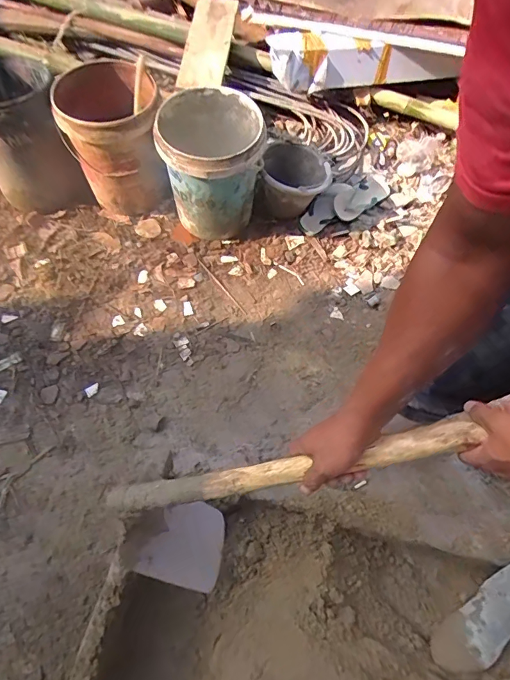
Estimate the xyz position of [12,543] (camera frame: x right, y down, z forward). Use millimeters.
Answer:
(-574, 483, 1025)

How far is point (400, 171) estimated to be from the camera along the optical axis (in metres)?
1.67

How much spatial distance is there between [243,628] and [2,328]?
1027 mm

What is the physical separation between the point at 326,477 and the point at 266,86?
1757mm

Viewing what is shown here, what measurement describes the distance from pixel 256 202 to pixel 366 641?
128.7 cm

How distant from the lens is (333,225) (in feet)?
4.95

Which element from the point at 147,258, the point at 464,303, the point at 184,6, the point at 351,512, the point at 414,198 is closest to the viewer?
the point at 464,303

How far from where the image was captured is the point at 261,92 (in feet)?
5.82

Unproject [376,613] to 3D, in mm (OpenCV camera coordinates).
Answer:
(255, 576, 911)

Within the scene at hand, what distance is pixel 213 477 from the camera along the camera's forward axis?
0.65 metres

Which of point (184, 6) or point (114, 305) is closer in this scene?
point (114, 305)

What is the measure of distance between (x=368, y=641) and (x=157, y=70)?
2.00 metres

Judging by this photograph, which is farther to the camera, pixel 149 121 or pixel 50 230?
pixel 50 230

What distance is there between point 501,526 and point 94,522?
3.052ft

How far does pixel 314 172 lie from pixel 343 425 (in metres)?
1.29

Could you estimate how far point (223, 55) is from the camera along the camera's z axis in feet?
5.88

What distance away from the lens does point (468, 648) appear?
2.927 feet

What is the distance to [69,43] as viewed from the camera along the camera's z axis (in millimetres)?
1915

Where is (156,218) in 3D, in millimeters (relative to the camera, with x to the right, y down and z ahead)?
(-336, -415, 1483)

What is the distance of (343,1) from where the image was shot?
5.902 ft

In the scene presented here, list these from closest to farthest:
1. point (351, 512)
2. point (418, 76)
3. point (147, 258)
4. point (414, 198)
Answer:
point (351, 512)
point (147, 258)
point (414, 198)
point (418, 76)

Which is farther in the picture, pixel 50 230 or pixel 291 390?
pixel 50 230

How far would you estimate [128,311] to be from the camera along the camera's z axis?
131.8cm
